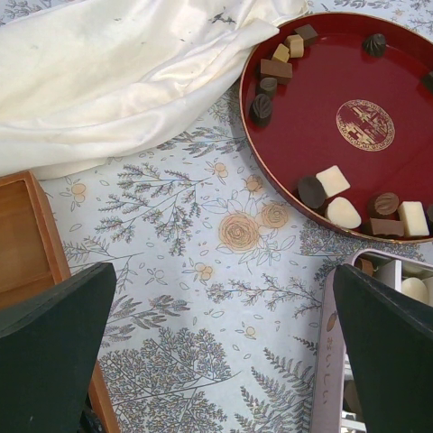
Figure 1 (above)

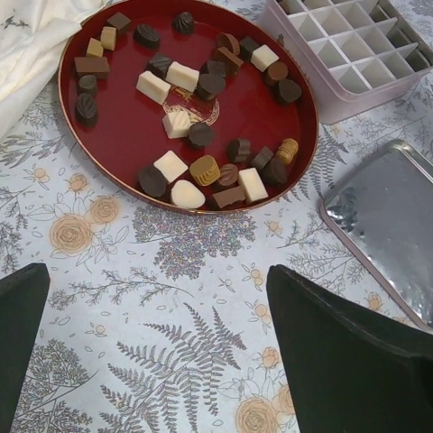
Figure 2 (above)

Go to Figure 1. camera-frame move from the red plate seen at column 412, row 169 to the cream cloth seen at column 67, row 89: 36 cm left, 7 cm up and 6 cm back
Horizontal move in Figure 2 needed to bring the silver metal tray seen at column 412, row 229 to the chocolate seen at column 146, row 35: left.
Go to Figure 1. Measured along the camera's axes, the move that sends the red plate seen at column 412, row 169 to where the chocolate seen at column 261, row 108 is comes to 17 cm left, 6 cm up and 2 cm back.
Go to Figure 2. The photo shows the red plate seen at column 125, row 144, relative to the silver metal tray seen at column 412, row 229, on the left.
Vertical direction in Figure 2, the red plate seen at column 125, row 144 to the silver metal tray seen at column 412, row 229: down.
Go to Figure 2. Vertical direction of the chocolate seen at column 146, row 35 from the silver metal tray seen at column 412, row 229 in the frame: up
